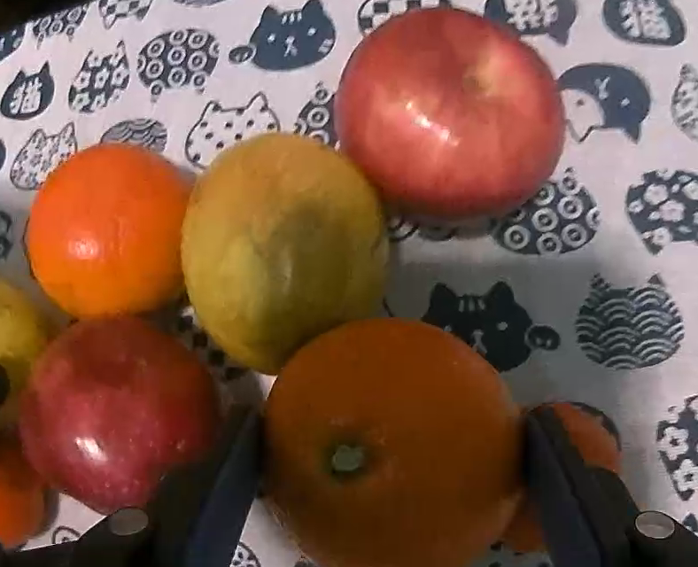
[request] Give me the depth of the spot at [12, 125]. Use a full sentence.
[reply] Measured from the camera, the spot at [12, 125] is 24.5 centimetres away.
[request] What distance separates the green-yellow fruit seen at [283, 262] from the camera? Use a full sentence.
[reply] The green-yellow fruit seen at [283, 262] appears at a camera distance of 13.8 centimetres.
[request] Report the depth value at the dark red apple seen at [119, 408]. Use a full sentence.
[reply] By my estimate, the dark red apple seen at [119, 408] is 13.2 centimetres from the camera.
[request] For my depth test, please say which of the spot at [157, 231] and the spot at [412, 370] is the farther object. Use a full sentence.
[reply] As for the spot at [157, 231] and the spot at [412, 370], the farther away is the spot at [157, 231].
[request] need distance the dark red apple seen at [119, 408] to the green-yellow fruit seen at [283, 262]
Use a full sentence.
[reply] The green-yellow fruit seen at [283, 262] lies at a distance from the dark red apple seen at [119, 408] of about 5.8 centimetres.
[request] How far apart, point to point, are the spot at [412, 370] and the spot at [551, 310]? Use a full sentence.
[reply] distance from the spot at [412, 370] to the spot at [551, 310] is roughly 9.6 centimetres
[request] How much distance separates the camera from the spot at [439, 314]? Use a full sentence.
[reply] The distance between the camera and the spot at [439, 314] comes out to 18.9 centimetres.
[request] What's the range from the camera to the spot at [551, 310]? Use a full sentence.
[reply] The distance from the camera to the spot at [551, 310] is 18.1 centimetres.
